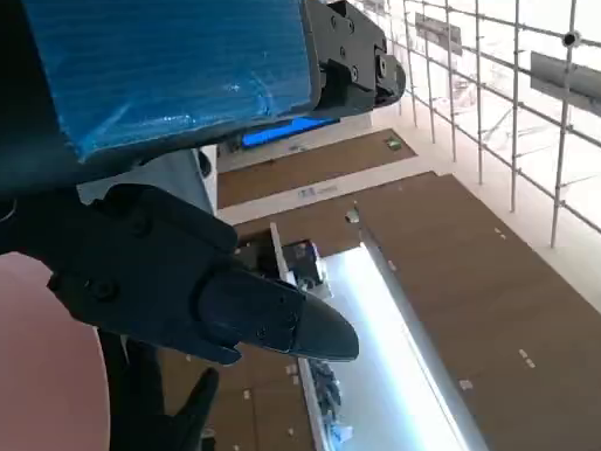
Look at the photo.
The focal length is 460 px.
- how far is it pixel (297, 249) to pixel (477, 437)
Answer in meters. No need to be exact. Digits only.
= 1.73
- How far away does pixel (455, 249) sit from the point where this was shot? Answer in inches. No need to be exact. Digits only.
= 124
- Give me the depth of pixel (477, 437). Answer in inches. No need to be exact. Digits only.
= 85
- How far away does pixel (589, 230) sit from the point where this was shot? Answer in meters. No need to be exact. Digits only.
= 3.26
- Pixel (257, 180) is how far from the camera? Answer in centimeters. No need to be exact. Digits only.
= 451
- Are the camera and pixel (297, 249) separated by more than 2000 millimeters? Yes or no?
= yes
